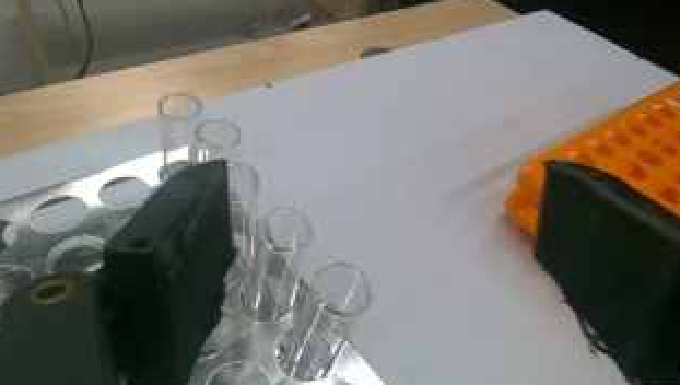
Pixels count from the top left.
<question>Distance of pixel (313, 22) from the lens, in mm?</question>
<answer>I'd estimate 1944 mm.</answer>
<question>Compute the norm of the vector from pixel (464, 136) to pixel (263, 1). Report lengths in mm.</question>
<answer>Looks like 1919 mm.</answer>
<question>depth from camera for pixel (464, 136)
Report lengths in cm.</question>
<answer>That's 36.8 cm.</answer>
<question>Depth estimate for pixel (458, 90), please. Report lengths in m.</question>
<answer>The depth is 0.414 m.</answer>
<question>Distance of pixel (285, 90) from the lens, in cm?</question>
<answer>Estimated at 37.8 cm.</answer>
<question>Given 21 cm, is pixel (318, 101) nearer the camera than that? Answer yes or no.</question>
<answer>No.</answer>
